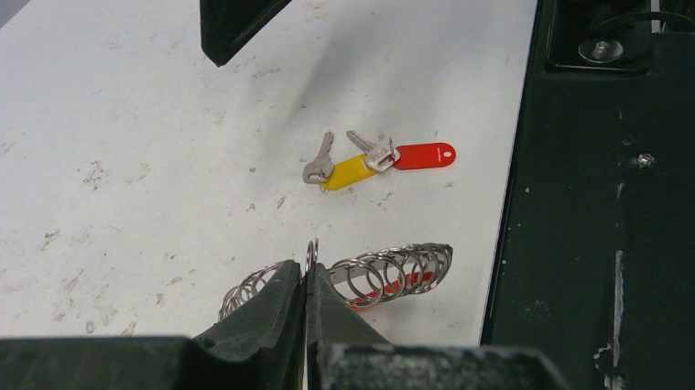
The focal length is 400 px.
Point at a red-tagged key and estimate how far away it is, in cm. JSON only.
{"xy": [422, 156], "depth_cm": 29.9}
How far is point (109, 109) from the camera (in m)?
0.416
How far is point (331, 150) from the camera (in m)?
0.323
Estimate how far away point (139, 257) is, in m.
0.309
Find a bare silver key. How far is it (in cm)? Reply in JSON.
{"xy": [317, 171], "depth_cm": 31.1}
